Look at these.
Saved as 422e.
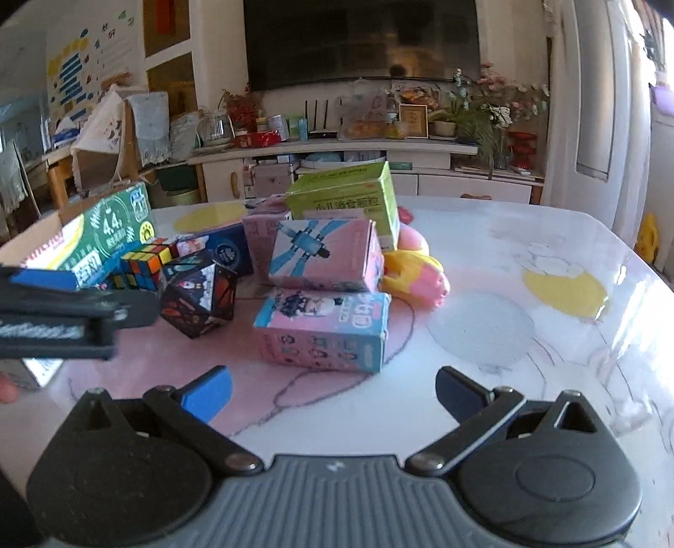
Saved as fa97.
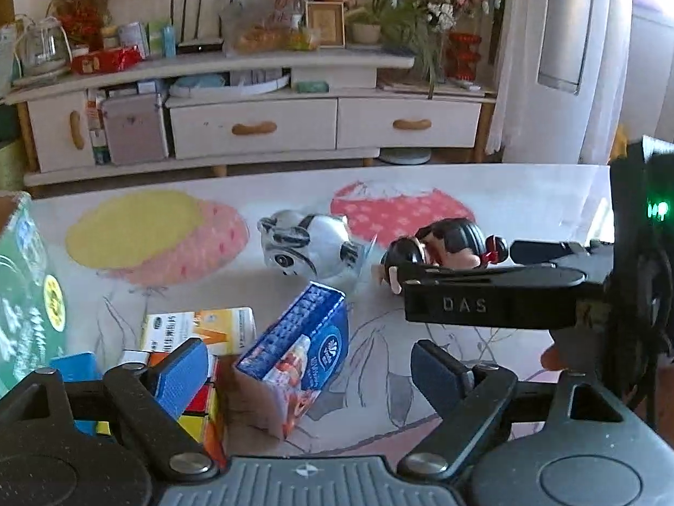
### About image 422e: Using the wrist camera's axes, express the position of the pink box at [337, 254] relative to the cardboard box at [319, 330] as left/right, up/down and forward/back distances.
right 11 mm; up 50 mm; forward 26 mm

